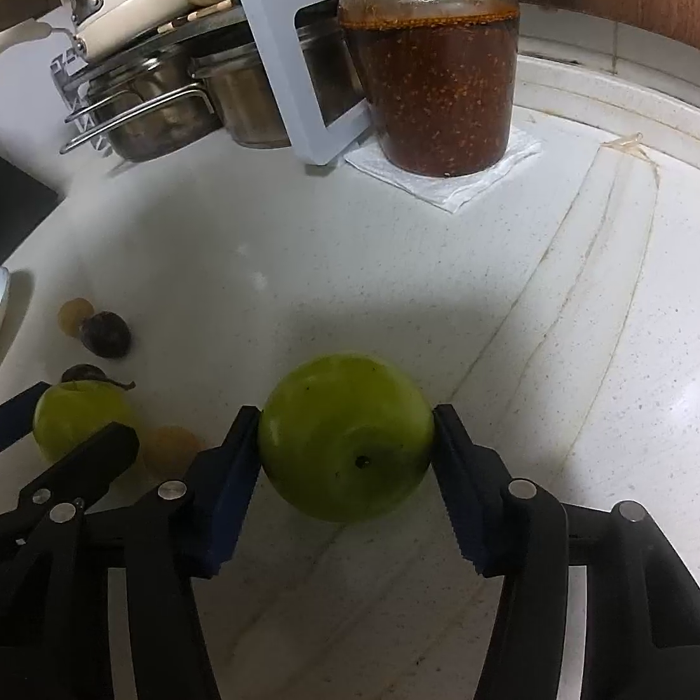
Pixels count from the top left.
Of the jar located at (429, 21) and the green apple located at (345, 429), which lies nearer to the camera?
The green apple
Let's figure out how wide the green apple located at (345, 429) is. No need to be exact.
About 5 cm
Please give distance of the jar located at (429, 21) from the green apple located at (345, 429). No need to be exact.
About 18 cm
